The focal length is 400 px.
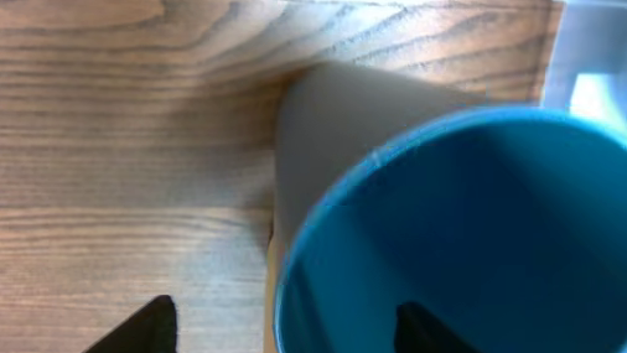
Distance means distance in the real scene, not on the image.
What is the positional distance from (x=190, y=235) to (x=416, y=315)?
7.90 inches

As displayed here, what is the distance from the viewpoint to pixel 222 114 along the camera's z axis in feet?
0.760

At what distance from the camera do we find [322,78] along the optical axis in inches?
8.49

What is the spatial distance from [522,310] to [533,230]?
0.078 ft

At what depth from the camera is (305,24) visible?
22.0 centimetres

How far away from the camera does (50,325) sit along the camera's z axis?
268 millimetres

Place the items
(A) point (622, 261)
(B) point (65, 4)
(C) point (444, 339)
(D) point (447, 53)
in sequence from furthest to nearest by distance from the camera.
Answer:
(D) point (447, 53)
(B) point (65, 4)
(A) point (622, 261)
(C) point (444, 339)

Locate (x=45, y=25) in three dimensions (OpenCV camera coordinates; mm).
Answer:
(-141, -79, 200)

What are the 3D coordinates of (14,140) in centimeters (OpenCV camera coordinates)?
(-17.2, -2.1, 21.9)

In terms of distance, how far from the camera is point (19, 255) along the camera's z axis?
246 millimetres

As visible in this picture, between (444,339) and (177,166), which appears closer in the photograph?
(444,339)

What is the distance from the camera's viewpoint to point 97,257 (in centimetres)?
25.4

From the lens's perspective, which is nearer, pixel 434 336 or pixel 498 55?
pixel 434 336

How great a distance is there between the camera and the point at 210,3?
0.209 meters

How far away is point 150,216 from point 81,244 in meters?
0.050

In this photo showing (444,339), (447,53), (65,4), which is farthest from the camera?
(447,53)

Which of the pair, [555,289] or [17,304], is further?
[17,304]

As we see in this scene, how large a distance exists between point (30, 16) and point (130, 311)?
7.63 inches

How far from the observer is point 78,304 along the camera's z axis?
265mm

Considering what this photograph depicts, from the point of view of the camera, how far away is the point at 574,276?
0.371 feet

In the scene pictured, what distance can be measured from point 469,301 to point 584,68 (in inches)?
7.44

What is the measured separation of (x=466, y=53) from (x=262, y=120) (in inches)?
4.96

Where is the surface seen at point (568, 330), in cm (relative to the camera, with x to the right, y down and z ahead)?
(6.7, 4.1, 11.1)
